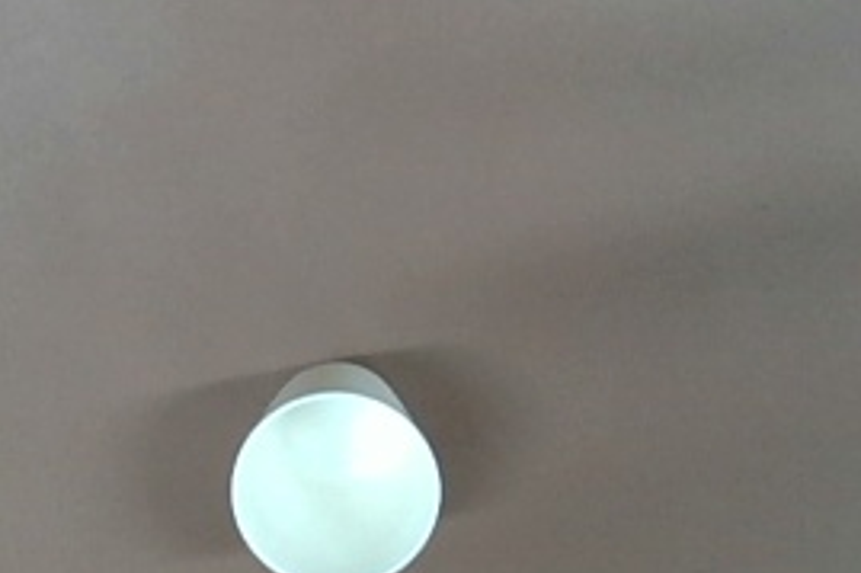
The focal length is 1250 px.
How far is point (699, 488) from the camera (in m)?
0.548
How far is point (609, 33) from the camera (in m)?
0.513
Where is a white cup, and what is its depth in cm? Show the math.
Location: (334, 484)
Endpoints: (262, 560), (409, 413)
Span in the image = √((409 - 262)² + (560 - 413)²) = 208 px
Physical span ≈ 7.6 cm
Distance from the camera = focal length × physical span / span in the image = 1250 × 7.6 / 208 = 45.7 cm
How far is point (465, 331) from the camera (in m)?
0.534
